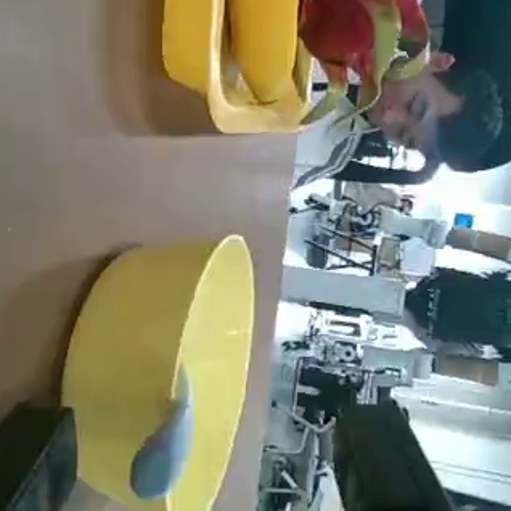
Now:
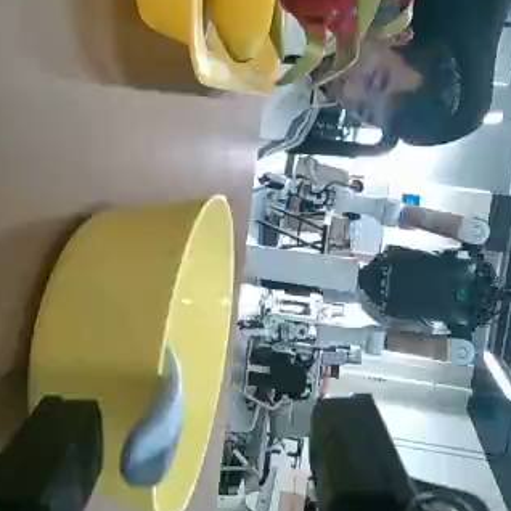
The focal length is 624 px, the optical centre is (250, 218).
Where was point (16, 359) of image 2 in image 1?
[51, 383]
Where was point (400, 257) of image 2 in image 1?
[448, 280]
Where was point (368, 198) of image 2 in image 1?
[416, 219]
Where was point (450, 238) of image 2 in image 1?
[500, 260]
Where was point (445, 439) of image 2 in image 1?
[501, 467]
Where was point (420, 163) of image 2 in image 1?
[470, 182]
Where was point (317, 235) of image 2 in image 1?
[367, 255]
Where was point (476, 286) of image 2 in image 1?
out of view
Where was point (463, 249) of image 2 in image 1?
out of view
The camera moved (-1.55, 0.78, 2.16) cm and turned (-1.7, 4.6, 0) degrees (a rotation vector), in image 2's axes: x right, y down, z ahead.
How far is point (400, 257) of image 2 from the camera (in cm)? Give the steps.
Same point in image 1: (448, 280)
Lens distortion: small
Corrected for the turn = (448, 280) rotated by (1.7, -4.6, 0) degrees = (394, 260)
Disparity in x = 394 - 400 = -6 px, too small to triangulate
Depth by eye: about 211.8 cm
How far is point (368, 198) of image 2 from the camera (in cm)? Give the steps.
Same point in image 1: (416, 219)
Lens distortion: small
Corrected for the turn = (416, 219) rotated by (1.7, -4.6, 0) degrees = (363, 201)
Disparity in x = 363 - 368 = -5 px, too small to triangulate
Depth by eye: about 225.0 cm
